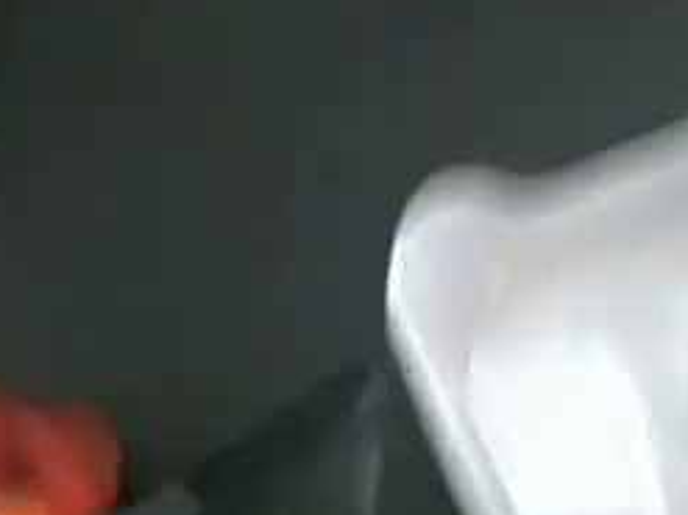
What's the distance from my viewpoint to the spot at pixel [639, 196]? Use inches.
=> 8.8 inches
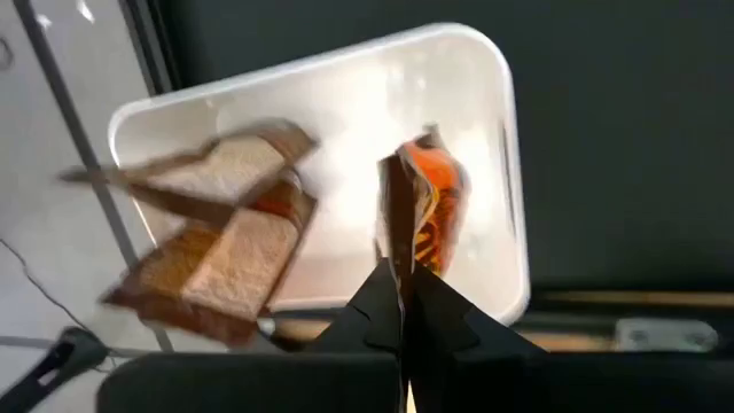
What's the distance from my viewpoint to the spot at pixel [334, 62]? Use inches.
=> 8.7 inches
